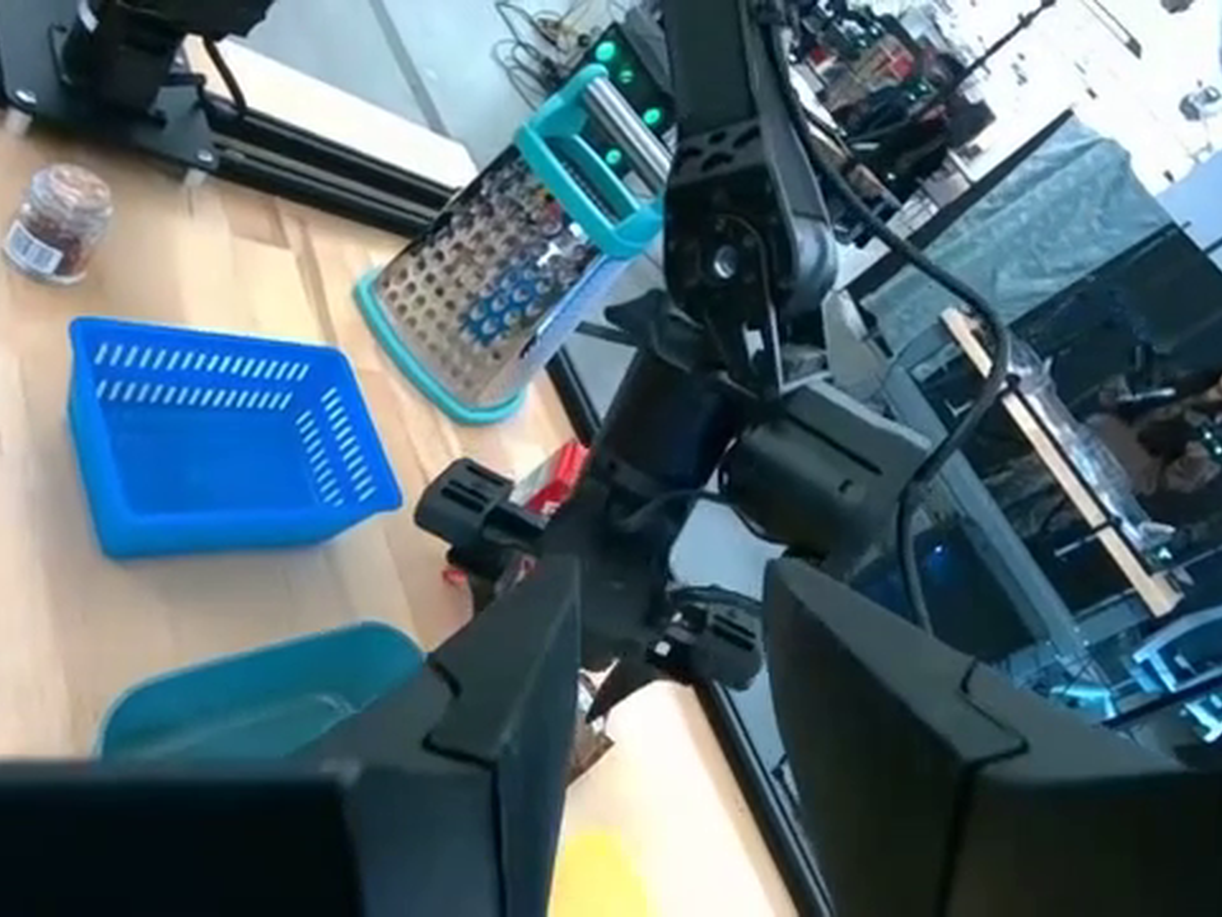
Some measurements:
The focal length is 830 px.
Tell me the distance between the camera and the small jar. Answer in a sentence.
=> In this image, the depth of the small jar is roughly 43.0 centimetres.
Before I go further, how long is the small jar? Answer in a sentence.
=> In real life, the small jar is about 6.3 centimetres long.
